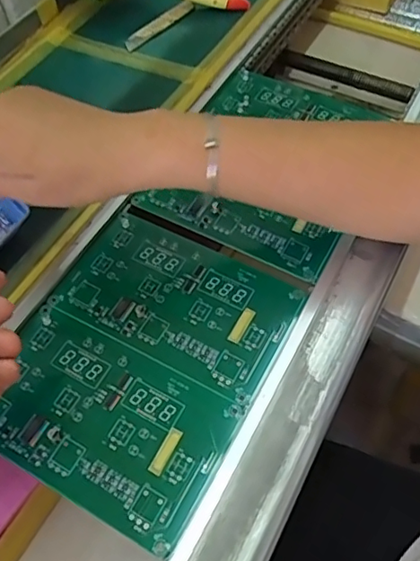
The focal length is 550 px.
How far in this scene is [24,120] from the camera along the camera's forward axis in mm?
327

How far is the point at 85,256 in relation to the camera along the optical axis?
446 millimetres

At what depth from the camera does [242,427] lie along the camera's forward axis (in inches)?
14.06

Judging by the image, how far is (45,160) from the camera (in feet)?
1.072

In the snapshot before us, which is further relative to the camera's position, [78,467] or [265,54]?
[265,54]

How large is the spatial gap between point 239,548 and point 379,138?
267mm

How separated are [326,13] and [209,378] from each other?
688mm

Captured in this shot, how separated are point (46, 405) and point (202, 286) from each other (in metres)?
0.140

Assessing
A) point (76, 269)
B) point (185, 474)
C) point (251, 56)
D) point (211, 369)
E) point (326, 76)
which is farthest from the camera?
point (326, 76)

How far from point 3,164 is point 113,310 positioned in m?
0.137

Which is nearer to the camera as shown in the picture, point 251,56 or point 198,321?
point 198,321

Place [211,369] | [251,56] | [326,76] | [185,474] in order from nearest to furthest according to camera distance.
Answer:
[185,474] → [211,369] → [251,56] → [326,76]

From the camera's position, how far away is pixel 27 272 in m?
0.426

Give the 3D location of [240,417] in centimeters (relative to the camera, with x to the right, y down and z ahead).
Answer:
(2.0, 9.0, 36.6)

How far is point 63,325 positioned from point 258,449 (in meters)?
0.168

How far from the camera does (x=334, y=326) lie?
38.8cm

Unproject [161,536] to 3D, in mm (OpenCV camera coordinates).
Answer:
(-29, 149, 328)

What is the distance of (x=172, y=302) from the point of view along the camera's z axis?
1.367 feet

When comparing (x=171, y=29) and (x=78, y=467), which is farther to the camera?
(x=171, y=29)

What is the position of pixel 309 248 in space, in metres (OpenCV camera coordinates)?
(0.079, -0.025, 0.441)

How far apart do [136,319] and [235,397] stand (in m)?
0.093

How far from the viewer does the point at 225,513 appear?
1.061ft

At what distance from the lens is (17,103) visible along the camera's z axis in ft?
1.103
